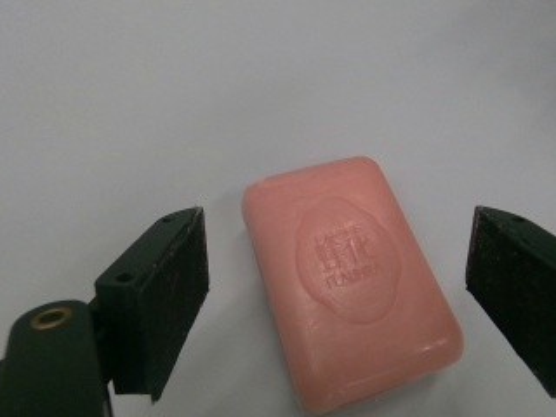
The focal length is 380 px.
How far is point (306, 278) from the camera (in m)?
0.114
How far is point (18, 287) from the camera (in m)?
0.135
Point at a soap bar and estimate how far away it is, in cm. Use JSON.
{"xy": [369, 329], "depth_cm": 10.8}
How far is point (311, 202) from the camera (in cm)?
12.6
